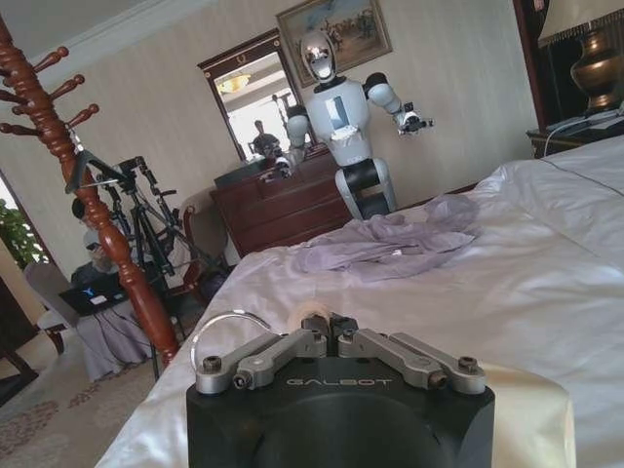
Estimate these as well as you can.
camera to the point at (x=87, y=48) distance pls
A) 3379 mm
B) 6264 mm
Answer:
A
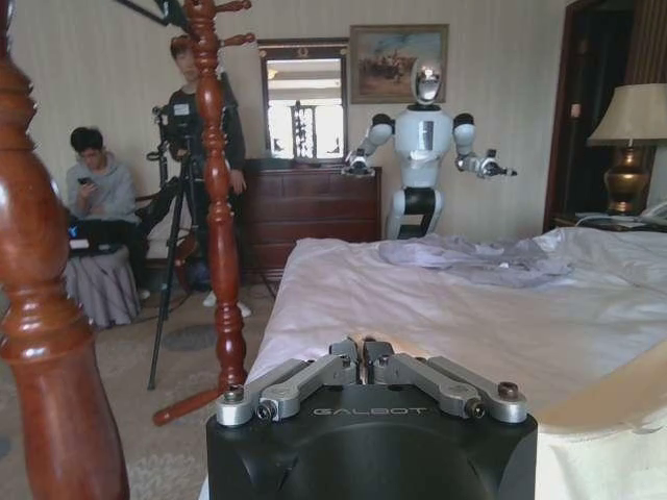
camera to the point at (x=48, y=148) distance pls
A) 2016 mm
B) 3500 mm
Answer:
B
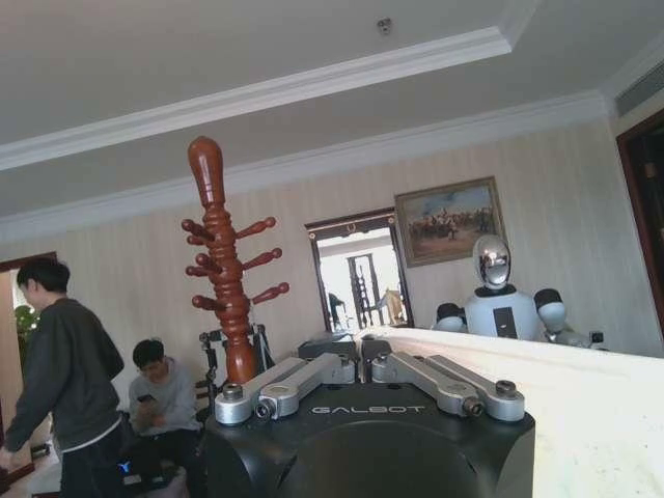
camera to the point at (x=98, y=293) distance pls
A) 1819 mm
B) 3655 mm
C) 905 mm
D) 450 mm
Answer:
B
